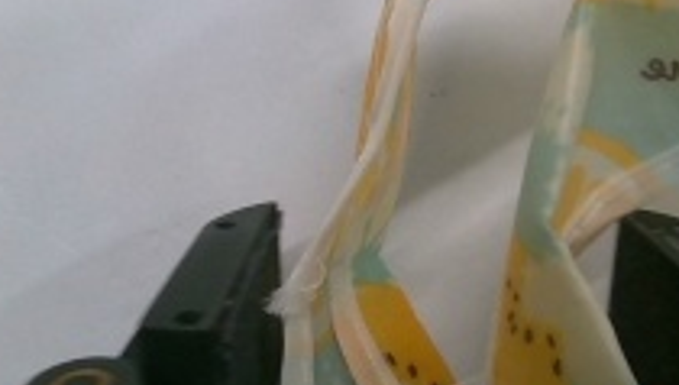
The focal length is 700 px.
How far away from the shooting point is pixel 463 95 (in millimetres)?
132

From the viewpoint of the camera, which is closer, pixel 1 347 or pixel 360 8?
pixel 1 347

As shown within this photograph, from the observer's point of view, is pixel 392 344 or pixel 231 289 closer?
pixel 231 289

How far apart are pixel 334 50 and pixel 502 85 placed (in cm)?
3.2

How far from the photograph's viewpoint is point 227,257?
0.087m

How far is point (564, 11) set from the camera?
14.1 centimetres

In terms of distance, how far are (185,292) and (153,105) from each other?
5.8 centimetres

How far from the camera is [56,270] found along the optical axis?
0.115 m

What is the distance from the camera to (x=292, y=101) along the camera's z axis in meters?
0.130

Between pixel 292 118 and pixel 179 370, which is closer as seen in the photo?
pixel 179 370

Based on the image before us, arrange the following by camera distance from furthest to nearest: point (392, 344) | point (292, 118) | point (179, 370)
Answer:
point (292, 118)
point (392, 344)
point (179, 370)

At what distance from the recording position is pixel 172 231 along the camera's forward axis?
4.66 inches

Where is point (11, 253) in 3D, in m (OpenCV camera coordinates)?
(-0.053, 0.010, 0.116)

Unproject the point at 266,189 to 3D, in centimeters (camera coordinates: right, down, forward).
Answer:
(-1.2, 0.0, 12.2)

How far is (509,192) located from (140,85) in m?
0.069

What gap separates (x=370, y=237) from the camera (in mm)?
112

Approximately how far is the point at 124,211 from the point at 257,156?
0.024 m

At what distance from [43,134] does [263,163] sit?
0.038 meters

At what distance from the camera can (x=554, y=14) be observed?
0.140 metres

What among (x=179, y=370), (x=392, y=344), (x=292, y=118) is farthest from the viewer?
(x=292, y=118)

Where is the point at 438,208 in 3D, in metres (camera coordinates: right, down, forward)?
(0.017, 0.003, 0.122)

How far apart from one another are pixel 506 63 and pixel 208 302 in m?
0.082

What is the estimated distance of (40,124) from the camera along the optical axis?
0.126m
